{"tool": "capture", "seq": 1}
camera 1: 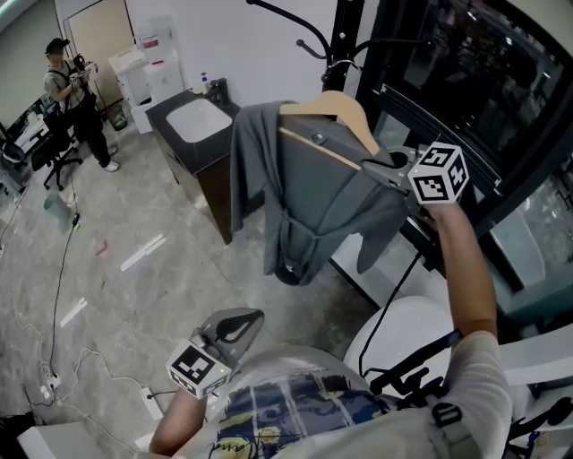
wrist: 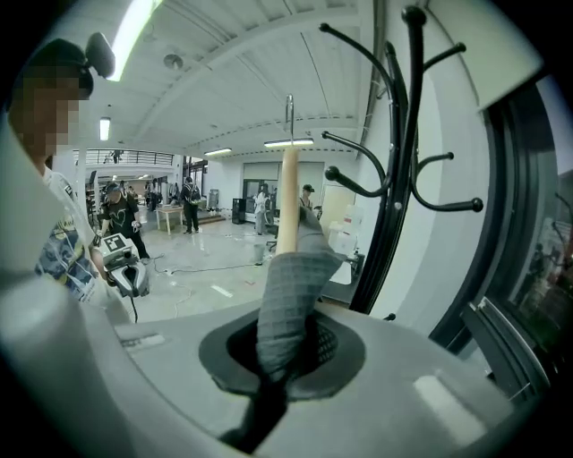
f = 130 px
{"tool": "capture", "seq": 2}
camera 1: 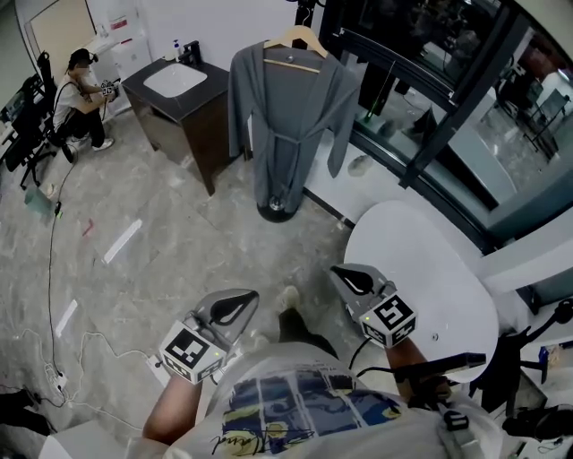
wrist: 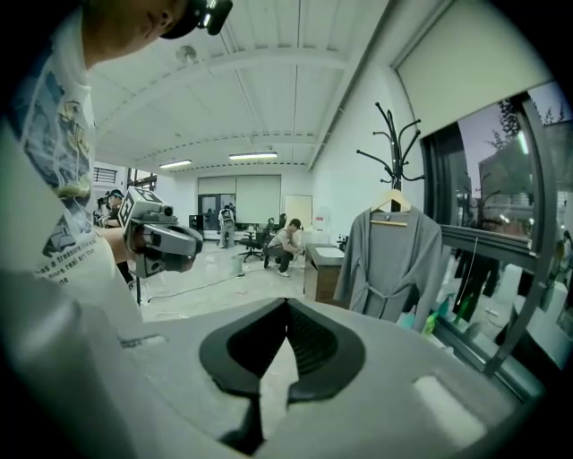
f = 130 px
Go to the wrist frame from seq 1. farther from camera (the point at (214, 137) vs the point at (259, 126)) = point at (214, 137)
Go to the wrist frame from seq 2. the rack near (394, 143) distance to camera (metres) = 0.49
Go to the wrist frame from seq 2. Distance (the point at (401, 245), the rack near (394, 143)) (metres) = 0.49
